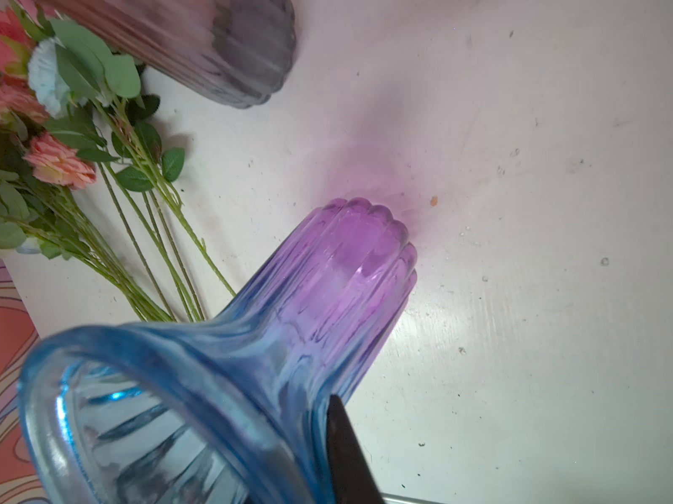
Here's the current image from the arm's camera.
Operator: Which is nearer to the camera, would you say: the point at <161, 158> or the point at <640, 332>?
Robot: The point at <640, 332>, it seems.
Operator: What distance separates the point at <612, 204> from the camera? Answer in centimetres.
Robot: Depth: 22.3 centimetres.
Operator: the point at <631, 155> further than 40 centimetres from cam
Return a boolean.
Robot: False
Operator: Now determine: the point at <581, 129> or the point at <51, 381>, which is farther from the camera?
Robot: That would be the point at <581, 129>.
Operator: Give me the depth of the point at <478, 430>. Answer in centimetres.
Robot: It's 30.1 centimetres away.
